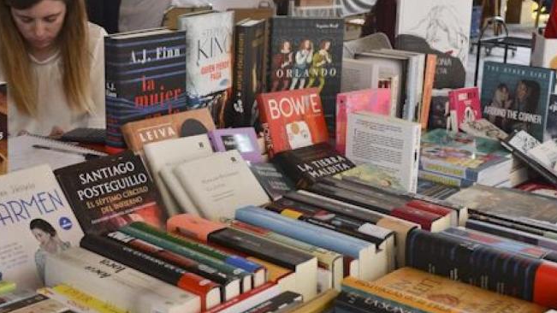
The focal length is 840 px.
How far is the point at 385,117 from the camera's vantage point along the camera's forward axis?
2.07m

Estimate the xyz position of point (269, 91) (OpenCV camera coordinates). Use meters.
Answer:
(-0.02, -0.19, 2.38)

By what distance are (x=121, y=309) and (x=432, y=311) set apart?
0.45m

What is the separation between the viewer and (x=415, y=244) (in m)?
1.43

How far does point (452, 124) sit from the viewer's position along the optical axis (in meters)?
2.64

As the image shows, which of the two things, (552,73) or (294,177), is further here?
(552,73)

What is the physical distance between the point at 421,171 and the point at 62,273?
1.20m

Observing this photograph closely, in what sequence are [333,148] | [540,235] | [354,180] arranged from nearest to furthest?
[540,235] → [354,180] → [333,148]

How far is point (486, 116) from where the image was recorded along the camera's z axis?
2.71 m

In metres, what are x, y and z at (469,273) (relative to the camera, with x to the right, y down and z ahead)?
(0.31, 0.19, 1.36)

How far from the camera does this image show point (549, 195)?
2.28 m

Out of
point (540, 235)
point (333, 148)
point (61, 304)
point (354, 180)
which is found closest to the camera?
point (61, 304)

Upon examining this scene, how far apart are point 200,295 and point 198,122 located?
0.86 meters

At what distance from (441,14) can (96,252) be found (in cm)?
183

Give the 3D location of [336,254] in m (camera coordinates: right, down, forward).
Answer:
(0.10, 0.16, 1.38)

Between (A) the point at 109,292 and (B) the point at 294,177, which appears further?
(B) the point at 294,177

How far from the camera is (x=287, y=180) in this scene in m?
1.97

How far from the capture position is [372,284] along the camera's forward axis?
126cm

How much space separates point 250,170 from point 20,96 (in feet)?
3.44

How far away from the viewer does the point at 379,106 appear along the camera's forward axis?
2.36 m

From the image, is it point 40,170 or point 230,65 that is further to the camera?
point 230,65

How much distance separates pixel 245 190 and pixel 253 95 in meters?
0.61

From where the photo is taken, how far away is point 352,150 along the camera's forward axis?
6.91ft
